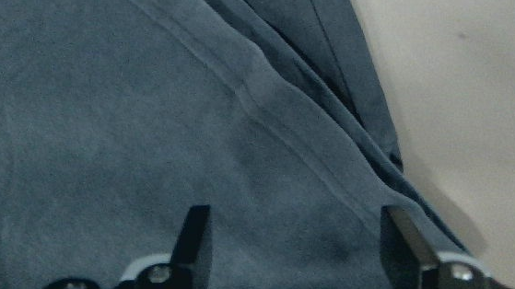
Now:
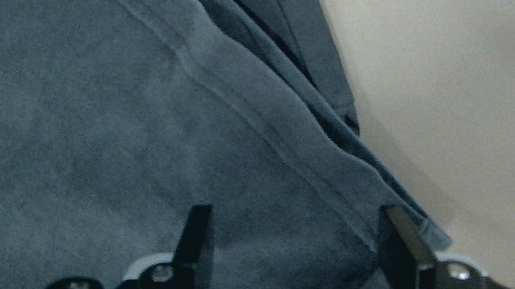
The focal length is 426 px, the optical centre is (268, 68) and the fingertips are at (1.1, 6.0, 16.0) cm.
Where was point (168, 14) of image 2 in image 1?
[228, 56]
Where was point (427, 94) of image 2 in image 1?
[469, 137]
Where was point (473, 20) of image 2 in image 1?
[511, 68]
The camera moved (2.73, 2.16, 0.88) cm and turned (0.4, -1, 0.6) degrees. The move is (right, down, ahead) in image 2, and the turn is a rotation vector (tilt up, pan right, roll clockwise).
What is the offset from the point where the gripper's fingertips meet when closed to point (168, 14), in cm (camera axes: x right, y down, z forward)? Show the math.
In image 1: (228, 56)
Lens distortion: small
Without the rotation = (228, 56) rotated by (-0.4, 1, -0.6) degrees = (235, 59)
Parallax in x = 235 - 168 = 67 px
Pixels from centre = 235 - 268 = -33 px
Depth = (focal length · move right - pixels from centre · move ahead) / parallax = (426 · 2.73 - (-33) · 0.88) / 67 = (1162.98 - (-29.04)) / 67 = 1192.02 / 67 = 17.8 cm
Right of the camera = (x - centre x) · depth / focal length = (168 - 268) · 17.8 / 426 = -4.2 cm
Down from the camera = (y - centre y) · depth / focal length = (14 - 68) · 17.8 / 426 = -2.3 cm
From the fingertips = (right, down, depth) - fingertips = (-4.2, -2.3, 17.8) - (1.1, 6.0, 16.0) = (-5.3, -8.3, 1.8) cm
Would the fingertips close on that exact spot? no
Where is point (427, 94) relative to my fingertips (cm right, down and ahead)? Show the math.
In image 1: (469, 137)
Lens distortion: small
Without the rotation = (469, 137) rotated by (-0.4, 1, -0.6) degrees = (479, 138)
Parallax in x = 479 - 427 = 52 px
Pixels from centre = 479 - 268 = 211 px
Depth = (focal length · move right - pixels from centre · move ahead) / parallax = (426 · 2.73 - 211 · 0.88) / 52 = (1162.98 - 185.68) / 52 = 977.3 / 52 = 18.8 cm
Right of the camera = (x - centre x) · depth / focal length = (427 - 268) · 18.8 / 426 = 7.0 cm
Down from the camera = (y - centre y) · depth / focal length = (94 - 68) · 18.8 / 426 = 1.1 cm
From the fingertips = (right, down, depth) - fingertips = (7.0, 1.1, 18.8) - (1.1, 6.0, 16.0) = (5.9, -4.9, 2.8) cm
Would the fingertips close on that exact spot? no
